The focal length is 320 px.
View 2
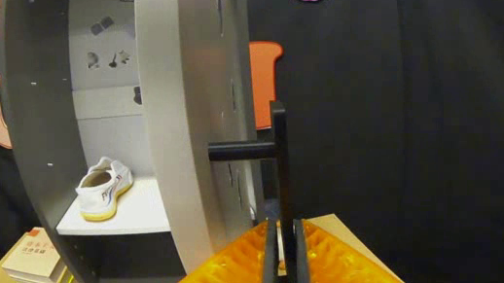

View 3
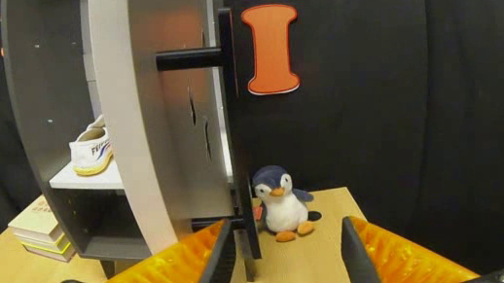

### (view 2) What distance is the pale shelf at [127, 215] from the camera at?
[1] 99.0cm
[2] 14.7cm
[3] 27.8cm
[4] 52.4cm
4

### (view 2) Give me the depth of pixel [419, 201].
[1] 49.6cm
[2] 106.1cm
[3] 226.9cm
2

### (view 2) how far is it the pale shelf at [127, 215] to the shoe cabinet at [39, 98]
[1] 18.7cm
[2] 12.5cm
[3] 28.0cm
3

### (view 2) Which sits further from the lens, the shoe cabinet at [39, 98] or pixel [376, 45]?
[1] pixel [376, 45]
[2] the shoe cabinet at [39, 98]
1

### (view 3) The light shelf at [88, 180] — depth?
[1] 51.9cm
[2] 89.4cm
1

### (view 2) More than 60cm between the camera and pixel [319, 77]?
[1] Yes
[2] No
1

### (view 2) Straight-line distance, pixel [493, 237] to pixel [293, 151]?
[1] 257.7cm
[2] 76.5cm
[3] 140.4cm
2

